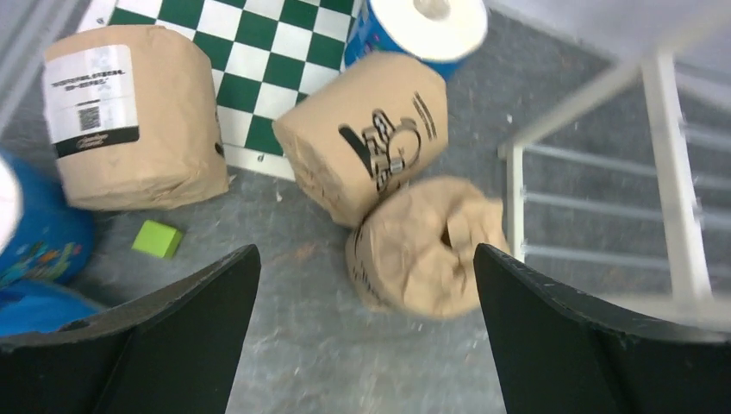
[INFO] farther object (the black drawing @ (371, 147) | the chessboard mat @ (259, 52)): The chessboard mat.
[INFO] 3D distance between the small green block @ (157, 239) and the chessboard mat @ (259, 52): 212 millimetres.
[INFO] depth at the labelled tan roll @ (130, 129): 242 millimetres.
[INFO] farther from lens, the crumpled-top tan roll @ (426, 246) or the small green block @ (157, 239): The small green block.
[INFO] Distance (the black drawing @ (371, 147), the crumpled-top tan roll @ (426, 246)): 85 millimetres.
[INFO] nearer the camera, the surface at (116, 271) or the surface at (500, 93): The surface at (116, 271).
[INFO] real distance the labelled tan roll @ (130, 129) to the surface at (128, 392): 225 millimetres.
